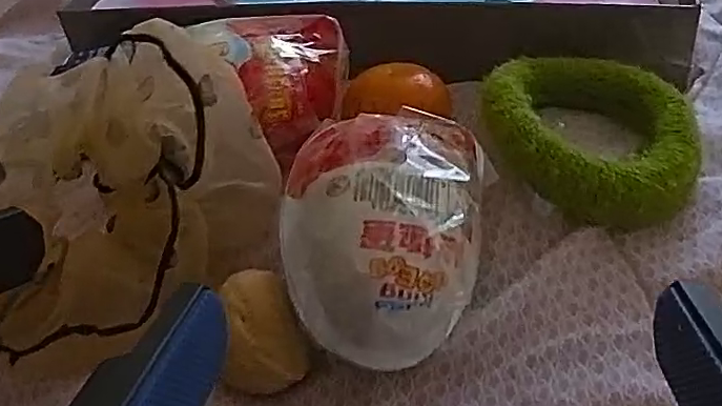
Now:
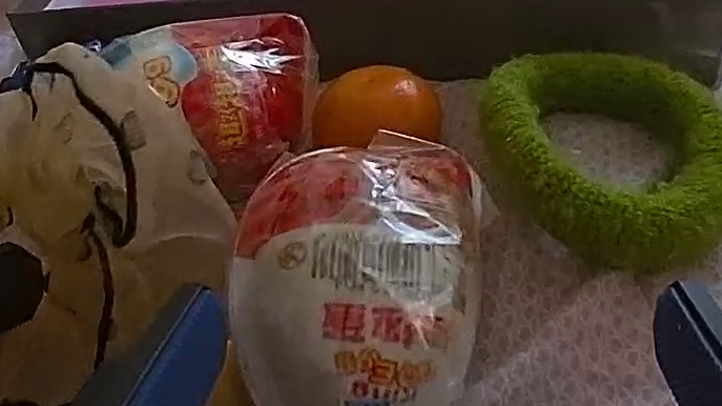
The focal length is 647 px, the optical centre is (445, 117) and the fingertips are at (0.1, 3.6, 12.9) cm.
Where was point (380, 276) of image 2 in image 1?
[407, 200]
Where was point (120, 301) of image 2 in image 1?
[182, 234]
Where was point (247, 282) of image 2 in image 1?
[296, 214]
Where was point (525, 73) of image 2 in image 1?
[521, 70]
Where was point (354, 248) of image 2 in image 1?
[388, 179]
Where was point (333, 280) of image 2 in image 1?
[371, 202]
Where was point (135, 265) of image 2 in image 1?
[196, 206]
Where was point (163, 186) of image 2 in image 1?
[221, 144]
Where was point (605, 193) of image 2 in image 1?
[584, 157]
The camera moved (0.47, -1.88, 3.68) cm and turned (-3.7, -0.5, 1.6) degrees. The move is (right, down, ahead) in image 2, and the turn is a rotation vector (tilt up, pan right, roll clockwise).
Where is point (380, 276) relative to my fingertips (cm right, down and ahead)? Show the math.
Match in image 1: (407, 200)
Lens distortion: small
Corrected for the turn = (407, 200) rotated by (3.7, 0.5, -1.6) degrees = (415, 159)
Shift in y = 159 - 276 = -117 px
Pixels from centre = 159 - 117 = 42 px
Depth = (focal length * move down - pixels from centre * move ahead) / shift = (647 * (-1.88) - 42 * 3.68) / (-117) = (-1216.36 - 154.56) / (-117) = -1370.92 / (-117) = 11.7 cm
Right of the camera = (x - centre x) * depth / focal length = (380 - 445) * 11.7 / 647 = -1.2 cm
Down from the camera = (y - centre y) * depth / focal length = (276 - 117) * 11.7 / 647 = 2.9 cm
From the fingertips = (right, down, depth) - fingertips = (-1.2, 2.9, 11.7) - (0.1, 3.6, 12.9) = (-1.3, -0.7, -1.2) cm
If I closed now, would that point be between the fingertips? yes
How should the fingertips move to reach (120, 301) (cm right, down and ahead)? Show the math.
Match in image 1: (182, 234)
Lens distortion: too large to triangulate
Depth ~ 13.1 cm
Right of the camera ~ -7.5 cm
Down from the camera ~ 4.2 cm
From the fingertips = (right, down, depth) - fingertips = (-7.5, 4.2, 13.1) - (0.1, 3.6, 12.9) = (-7.6, 0.6, 0.2) cm
If I closed now, would that point be between the fingertips? no
